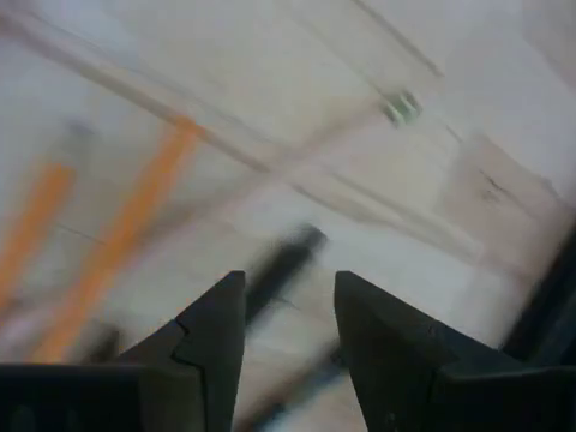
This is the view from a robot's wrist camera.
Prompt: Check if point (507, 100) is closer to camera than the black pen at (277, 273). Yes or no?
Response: no

